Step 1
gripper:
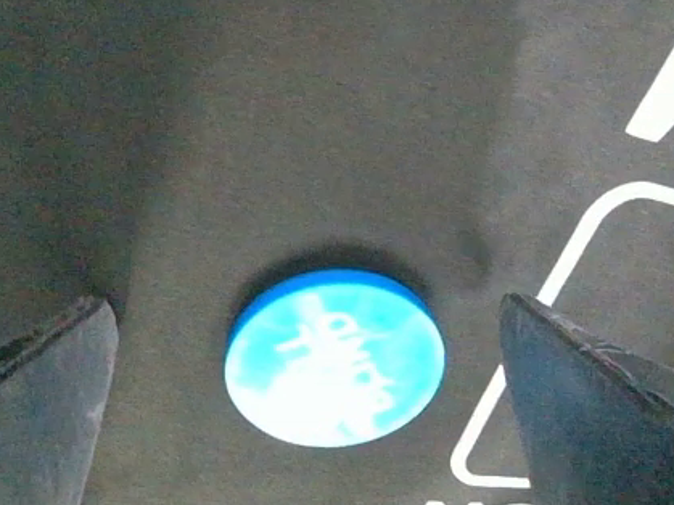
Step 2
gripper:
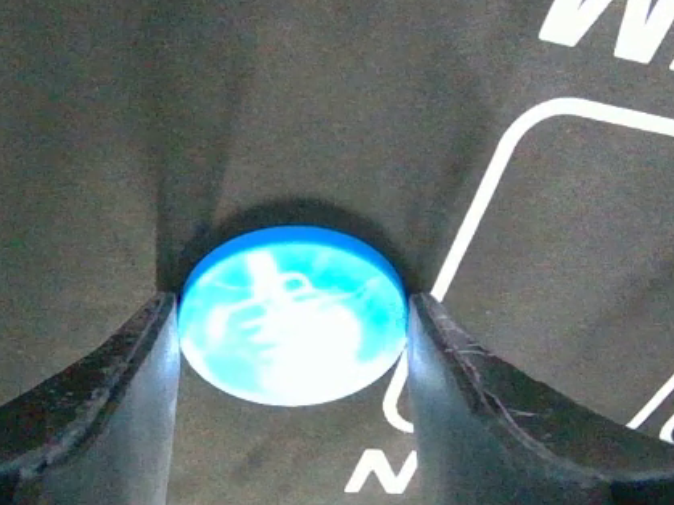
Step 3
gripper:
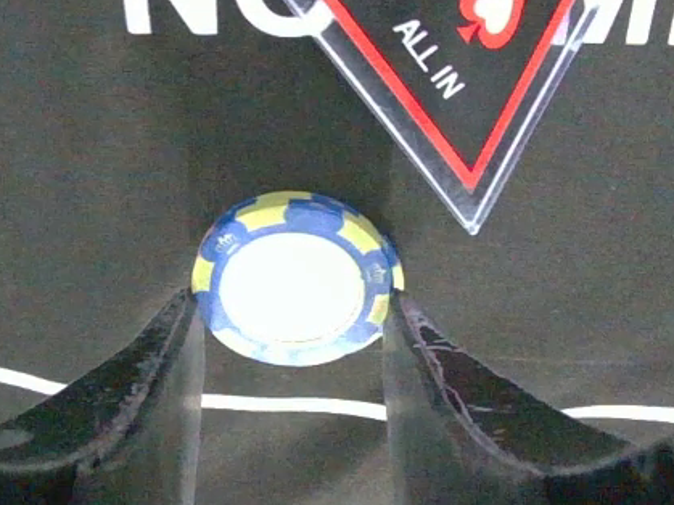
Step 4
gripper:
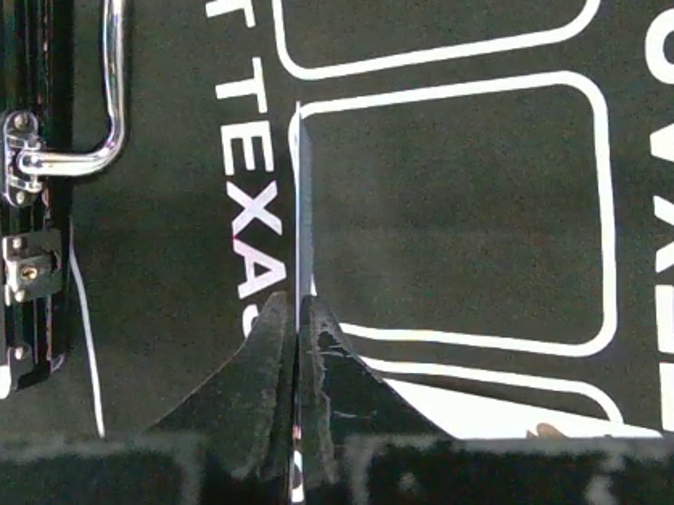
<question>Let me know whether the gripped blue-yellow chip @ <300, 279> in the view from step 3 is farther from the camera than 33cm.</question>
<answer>No</answer>
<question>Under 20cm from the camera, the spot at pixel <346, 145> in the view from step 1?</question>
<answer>Yes</answer>
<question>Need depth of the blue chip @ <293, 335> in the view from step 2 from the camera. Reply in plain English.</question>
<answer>Somewhere near 14.5cm.</answer>
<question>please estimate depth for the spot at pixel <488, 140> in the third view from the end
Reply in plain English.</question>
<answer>Close to 12.8cm.</answer>
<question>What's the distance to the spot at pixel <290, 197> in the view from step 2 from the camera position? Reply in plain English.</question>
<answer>I'd estimate 13.3cm.</answer>
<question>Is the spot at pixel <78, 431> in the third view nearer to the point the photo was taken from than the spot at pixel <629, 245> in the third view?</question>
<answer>Yes</answer>
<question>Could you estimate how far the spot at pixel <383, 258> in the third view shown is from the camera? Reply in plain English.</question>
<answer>I'd estimate 13.4cm.</answer>
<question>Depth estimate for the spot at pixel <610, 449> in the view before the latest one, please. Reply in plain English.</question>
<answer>Roughly 7.2cm from the viewpoint.</answer>
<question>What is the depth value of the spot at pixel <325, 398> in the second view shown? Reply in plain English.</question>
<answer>The camera is 15.8cm from the spot at pixel <325, 398> in the second view shown.</answer>
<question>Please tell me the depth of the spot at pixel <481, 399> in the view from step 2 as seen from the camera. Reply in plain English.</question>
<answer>Roughly 8.8cm.</answer>
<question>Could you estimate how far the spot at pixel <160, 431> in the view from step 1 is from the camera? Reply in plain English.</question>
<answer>It's about 17.2cm away.</answer>
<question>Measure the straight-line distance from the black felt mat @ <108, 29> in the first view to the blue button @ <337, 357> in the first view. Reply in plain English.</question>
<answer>approx 8.4cm</answer>
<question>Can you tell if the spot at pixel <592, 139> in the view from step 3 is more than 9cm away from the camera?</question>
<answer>Yes</answer>
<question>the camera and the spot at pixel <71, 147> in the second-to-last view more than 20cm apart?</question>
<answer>No</answer>
